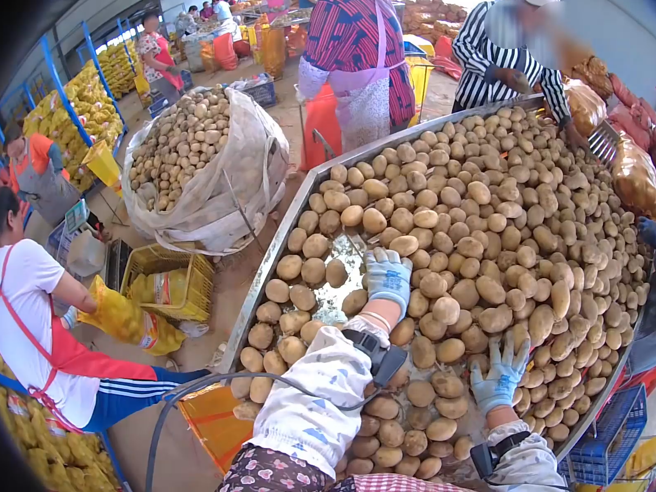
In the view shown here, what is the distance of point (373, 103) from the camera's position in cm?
75.9

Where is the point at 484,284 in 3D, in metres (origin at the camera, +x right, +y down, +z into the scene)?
(0.310, 0.076, 0.430)

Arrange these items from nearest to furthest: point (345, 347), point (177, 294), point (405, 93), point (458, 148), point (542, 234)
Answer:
point (345, 347) < point (542, 234) < point (458, 148) < point (405, 93) < point (177, 294)

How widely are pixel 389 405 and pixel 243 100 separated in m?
1.40

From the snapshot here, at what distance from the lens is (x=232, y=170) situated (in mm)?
1038

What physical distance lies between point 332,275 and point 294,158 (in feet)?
5.05

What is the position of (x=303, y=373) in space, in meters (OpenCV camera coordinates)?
(-0.033, 0.161, 0.291)

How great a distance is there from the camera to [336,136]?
1.14 meters

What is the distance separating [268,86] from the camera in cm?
202.5

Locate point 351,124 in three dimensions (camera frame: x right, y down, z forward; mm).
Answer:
(80, -454, 868)

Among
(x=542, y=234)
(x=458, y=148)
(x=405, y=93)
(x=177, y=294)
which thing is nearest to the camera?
(x=542, y=234)

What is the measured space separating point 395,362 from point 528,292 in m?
0.30

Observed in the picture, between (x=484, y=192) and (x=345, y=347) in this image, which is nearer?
(x=345, y=347)

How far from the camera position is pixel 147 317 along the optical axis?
38.13 inches

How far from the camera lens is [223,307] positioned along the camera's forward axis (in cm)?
131.3

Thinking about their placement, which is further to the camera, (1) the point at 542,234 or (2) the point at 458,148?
(2) the point at 458,148

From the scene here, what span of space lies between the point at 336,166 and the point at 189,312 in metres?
1.01

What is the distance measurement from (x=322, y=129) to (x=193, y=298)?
1058mm

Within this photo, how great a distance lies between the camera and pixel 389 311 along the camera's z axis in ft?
1.35

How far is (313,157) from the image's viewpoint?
1353mm

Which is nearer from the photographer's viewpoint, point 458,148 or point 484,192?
point 484,192

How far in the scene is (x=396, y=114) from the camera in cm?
78.8

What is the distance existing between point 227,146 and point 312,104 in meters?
0.42
